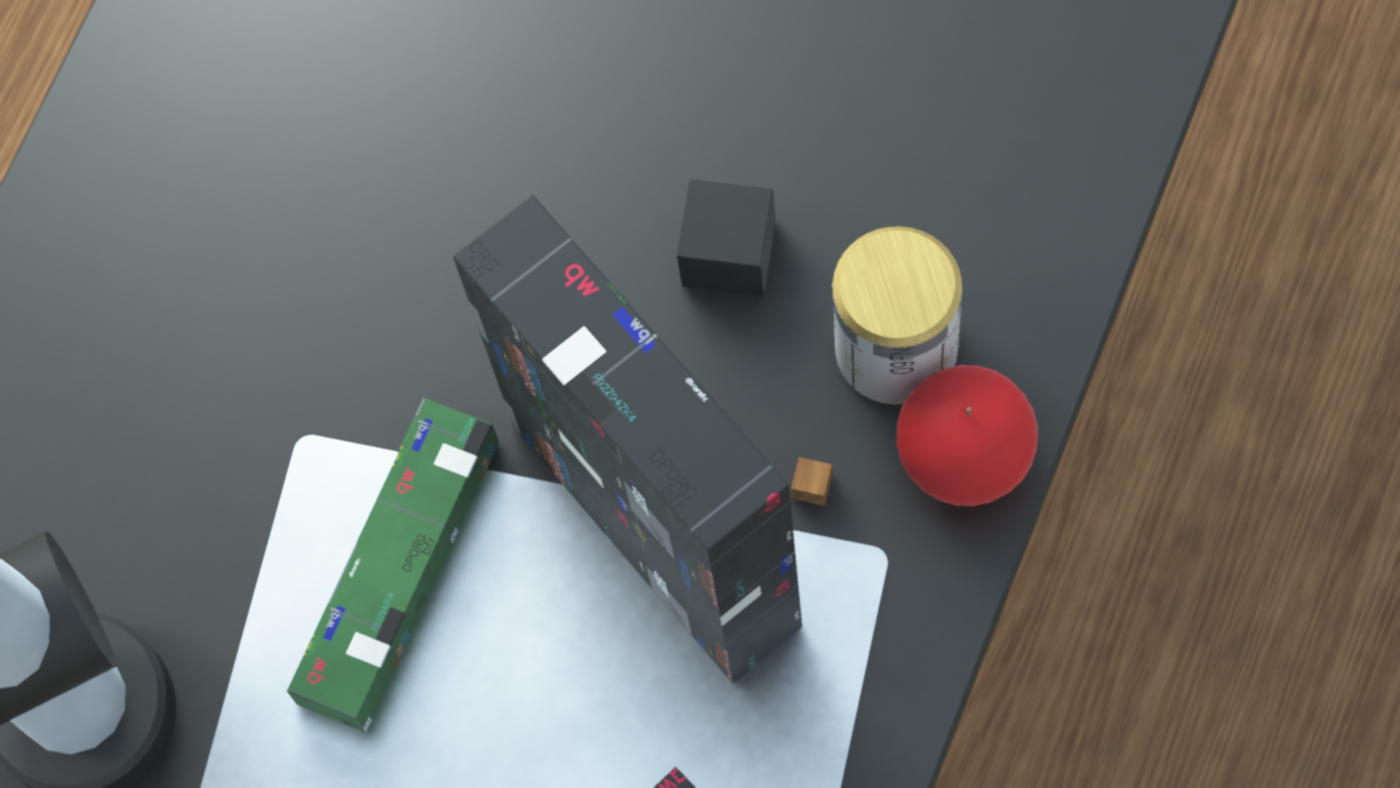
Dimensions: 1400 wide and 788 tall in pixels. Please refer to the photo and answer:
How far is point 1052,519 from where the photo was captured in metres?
2.64

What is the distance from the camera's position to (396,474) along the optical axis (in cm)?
183.6

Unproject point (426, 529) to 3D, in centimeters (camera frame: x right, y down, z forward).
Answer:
(-16.0, 8.0, 182.4)

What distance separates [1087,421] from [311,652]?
1.04 meters

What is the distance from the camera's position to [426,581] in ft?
6.00

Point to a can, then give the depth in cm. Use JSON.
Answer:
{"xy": [895, 312], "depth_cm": 177.3}

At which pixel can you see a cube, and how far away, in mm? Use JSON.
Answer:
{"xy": [726, 237], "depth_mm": 1858}

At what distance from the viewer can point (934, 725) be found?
5.924 feet

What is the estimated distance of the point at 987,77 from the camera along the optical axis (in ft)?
6.36

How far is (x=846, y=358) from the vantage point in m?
1.83

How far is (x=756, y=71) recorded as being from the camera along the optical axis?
194.8 cm

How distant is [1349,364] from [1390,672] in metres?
0.27

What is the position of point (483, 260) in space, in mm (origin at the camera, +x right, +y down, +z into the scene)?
(-112, -69, 1612)

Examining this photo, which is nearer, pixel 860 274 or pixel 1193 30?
pixel 860 274

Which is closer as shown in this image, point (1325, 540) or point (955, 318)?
point (955, 318)

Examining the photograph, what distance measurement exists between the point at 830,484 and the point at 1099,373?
2.851ft

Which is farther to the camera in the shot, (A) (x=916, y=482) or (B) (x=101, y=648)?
(A) (x=916, y=482)

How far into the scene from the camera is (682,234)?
1860 mm

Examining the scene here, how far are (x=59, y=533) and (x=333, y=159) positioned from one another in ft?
0.94
